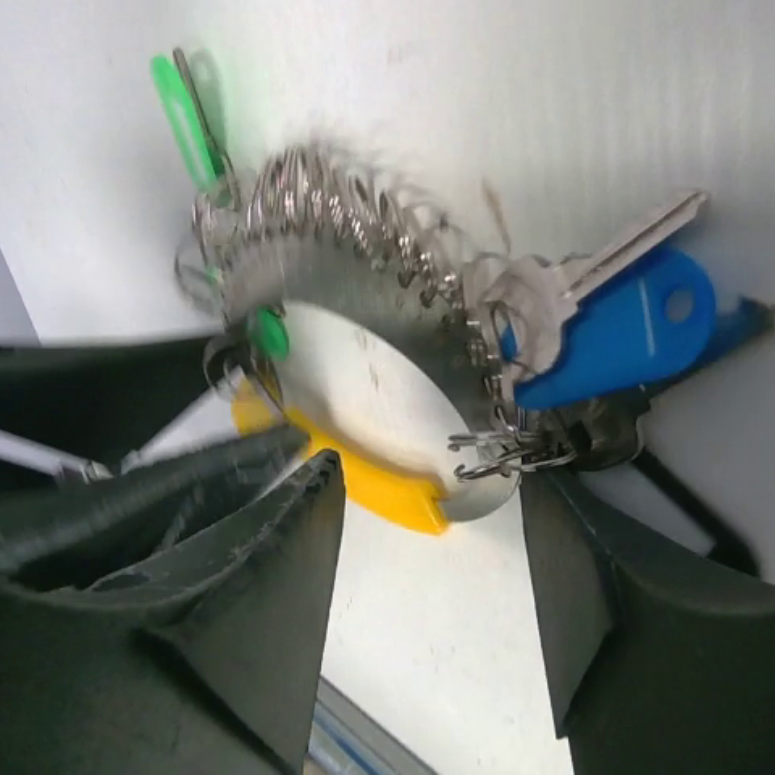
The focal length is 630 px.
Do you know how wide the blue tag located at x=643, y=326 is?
Somewhere near 18 millimetres.
